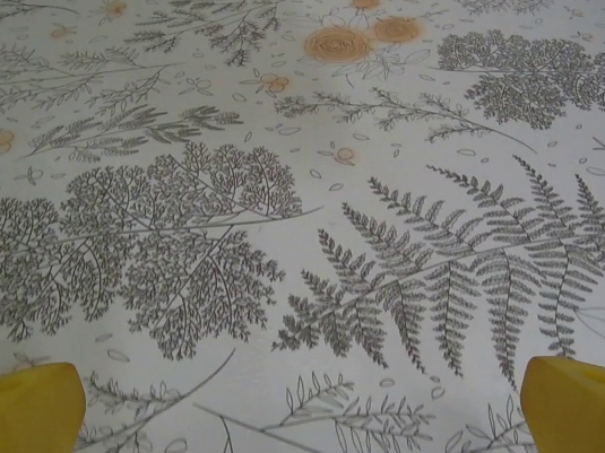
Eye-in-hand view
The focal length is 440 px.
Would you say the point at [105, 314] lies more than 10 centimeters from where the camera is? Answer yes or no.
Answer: Yes.
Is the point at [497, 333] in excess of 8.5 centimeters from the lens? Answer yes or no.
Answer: Yes.
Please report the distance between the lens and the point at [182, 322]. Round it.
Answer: 16 centimeters.
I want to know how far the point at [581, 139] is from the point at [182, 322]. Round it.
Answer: 21 centimeters.
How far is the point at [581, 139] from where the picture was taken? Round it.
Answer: 22 centimeters.
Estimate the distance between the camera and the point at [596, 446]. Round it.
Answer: 7 centimeters.
